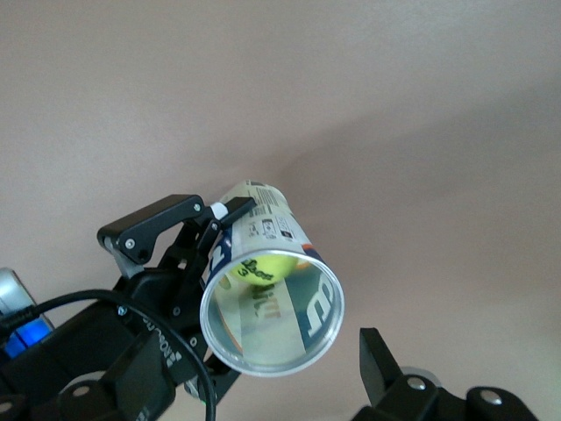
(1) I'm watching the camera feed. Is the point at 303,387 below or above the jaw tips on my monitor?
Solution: Below.
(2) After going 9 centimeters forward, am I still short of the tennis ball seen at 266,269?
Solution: No.
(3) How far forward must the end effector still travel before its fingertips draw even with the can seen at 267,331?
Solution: 3.1 centimeters.
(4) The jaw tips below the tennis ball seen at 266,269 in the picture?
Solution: Yes.
